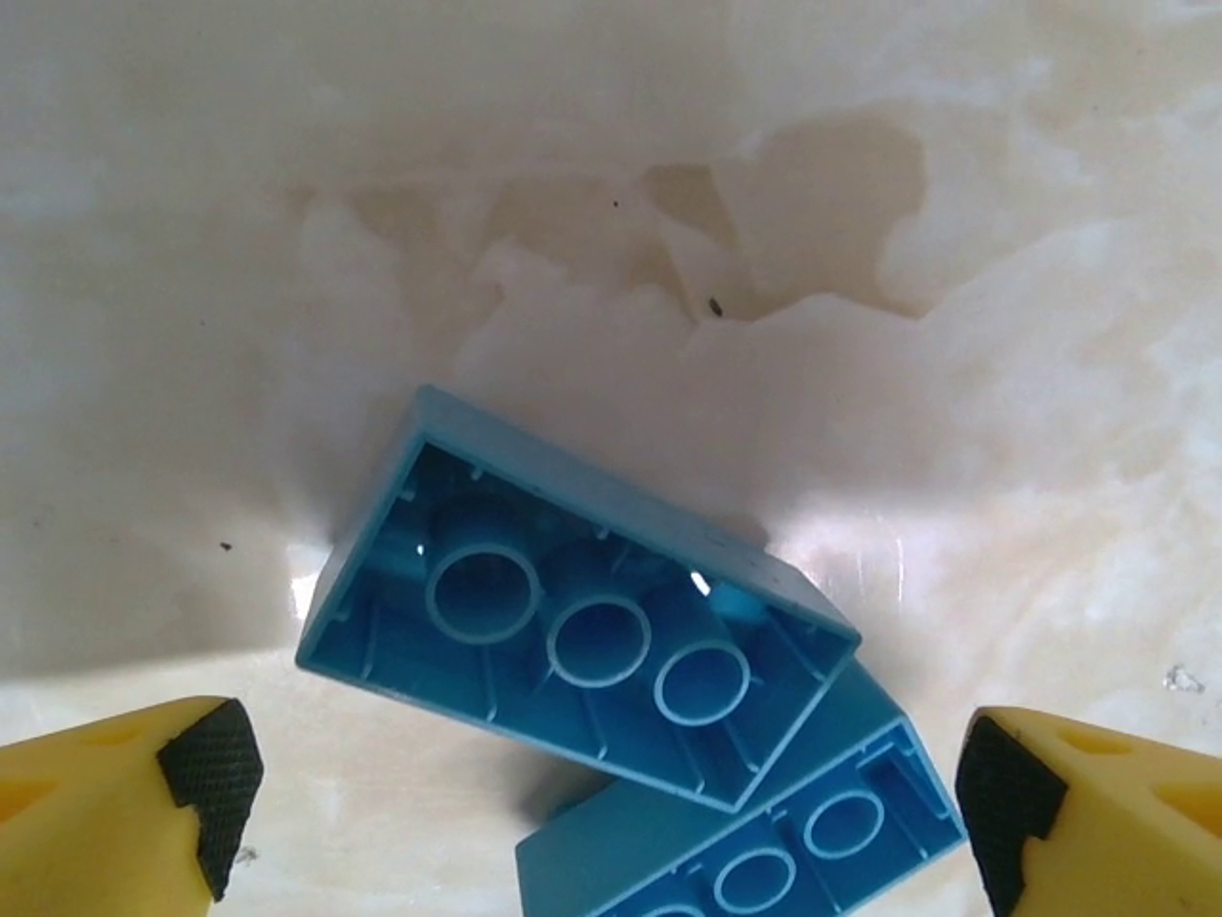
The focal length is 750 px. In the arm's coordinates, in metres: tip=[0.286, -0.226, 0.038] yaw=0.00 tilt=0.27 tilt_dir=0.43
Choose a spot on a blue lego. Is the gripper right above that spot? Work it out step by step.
Blue lego: pixel (516, 593)
Where the gripper would land: (599, 724)
Gap right in the image ≈ -0.010 m
Gap up in the image ≈ 0.019 m
Image right, in the arm's axes = (cos(yaw), sin(yaw)) = (cos(0.00), sin(0.00)) = (1.000, 0.000)
Image up, in the arm's axes = (-sin(yaw), cos(yaw)) = (0.000, 1.000)
Move = gap right × image right + gap up × image up = -0.010 × (1.000, 0.000) + 0.019 × (0.000, 1.000) = (-0.010, 0.019) m
Target = tip + move = (0.286, -0.226) + (-0.010, 0.019) = (0.276, -0.207) m
Distance to move = √((-0.010)² + 0.019²) = 0.021 m
Lined up (within 0.02 m)? 0.021 ≥ 0.02, so no
